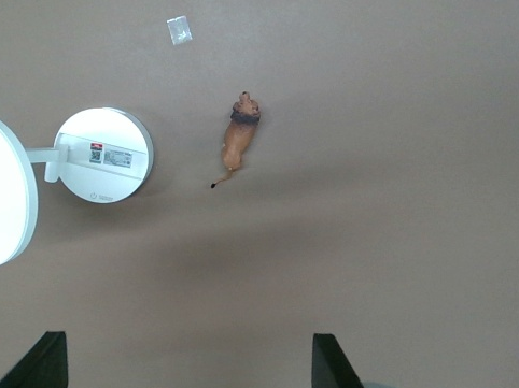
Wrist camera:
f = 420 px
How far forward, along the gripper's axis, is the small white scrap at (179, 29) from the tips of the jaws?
36.1 cm more.

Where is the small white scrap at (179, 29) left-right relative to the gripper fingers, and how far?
3.7 cm left or so.

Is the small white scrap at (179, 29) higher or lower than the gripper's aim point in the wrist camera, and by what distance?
Just 22.0 cm up.

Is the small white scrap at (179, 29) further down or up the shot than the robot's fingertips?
The small white scrap at (179, 29) is further up in the shot.

